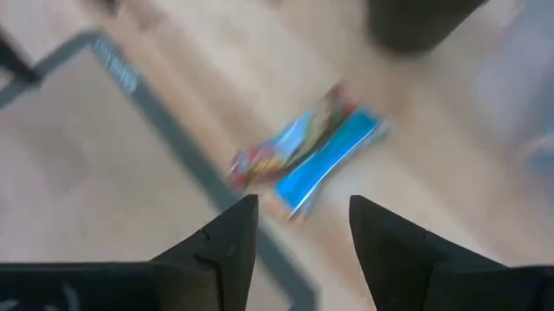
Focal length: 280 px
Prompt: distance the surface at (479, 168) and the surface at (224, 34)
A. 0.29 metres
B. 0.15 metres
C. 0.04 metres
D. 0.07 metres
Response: A. 0.29 metres

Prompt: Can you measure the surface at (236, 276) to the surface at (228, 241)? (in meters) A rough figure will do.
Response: 0.01 metres

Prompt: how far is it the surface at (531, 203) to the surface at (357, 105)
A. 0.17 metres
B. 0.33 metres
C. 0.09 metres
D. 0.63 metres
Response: A. 0.17 metres

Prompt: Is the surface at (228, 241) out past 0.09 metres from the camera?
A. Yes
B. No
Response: B. No

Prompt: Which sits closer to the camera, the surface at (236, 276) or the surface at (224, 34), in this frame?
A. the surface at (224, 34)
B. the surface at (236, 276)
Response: B. the surface at (236, 276)

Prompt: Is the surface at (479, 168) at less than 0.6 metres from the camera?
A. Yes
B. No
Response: A. Yes

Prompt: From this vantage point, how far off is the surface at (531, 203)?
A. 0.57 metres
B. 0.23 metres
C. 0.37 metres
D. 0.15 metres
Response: B. 0.23 metres

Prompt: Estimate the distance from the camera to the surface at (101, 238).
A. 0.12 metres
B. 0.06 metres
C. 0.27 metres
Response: C. 0.27 metres

